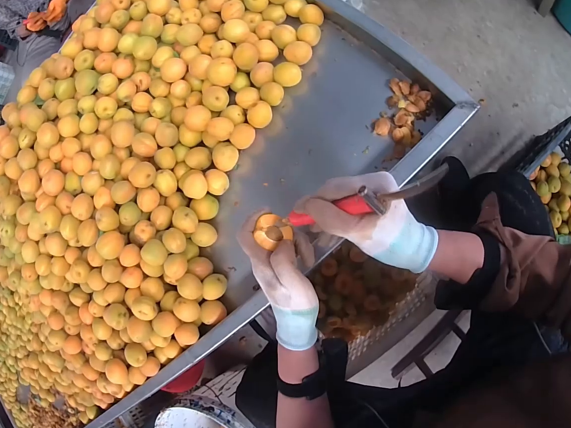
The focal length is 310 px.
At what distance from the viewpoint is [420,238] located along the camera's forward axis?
0.28 meters

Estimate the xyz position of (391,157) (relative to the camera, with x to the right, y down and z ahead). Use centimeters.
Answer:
(15.5, -8.2, 42.4)

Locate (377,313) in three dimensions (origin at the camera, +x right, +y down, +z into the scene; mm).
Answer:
(216, 231, 669)

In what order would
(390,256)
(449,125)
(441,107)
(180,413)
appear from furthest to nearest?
(180,413) → (441,107) → (449,125) → (390,256)

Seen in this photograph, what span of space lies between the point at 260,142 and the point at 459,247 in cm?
35.6

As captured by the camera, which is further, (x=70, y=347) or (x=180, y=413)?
(x=180, y=413)

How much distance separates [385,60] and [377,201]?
0.31 meters

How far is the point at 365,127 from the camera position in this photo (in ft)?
1.44

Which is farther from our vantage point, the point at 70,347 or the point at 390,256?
the point at 70,347

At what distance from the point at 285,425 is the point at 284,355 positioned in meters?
0.11

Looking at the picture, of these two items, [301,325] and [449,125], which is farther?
[449,125]

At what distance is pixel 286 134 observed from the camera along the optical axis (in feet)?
1.60

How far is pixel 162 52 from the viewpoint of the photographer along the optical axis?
47.0 centimetres

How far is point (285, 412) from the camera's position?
0.33 metres

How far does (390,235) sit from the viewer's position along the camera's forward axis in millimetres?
266

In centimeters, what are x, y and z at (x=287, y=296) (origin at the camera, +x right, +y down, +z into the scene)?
(0.2, 8.4, 30.6)

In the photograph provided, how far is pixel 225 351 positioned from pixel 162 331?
1.689 feet

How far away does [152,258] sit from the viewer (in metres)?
0.44

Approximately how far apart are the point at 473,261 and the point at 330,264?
49.3 centimetres

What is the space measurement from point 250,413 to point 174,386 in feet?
2.06

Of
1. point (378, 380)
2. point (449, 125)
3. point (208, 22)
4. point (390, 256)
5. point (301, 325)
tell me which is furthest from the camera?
point (378, 380)

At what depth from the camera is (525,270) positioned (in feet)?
0.80

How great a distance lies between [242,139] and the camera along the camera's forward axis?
1.576 ft
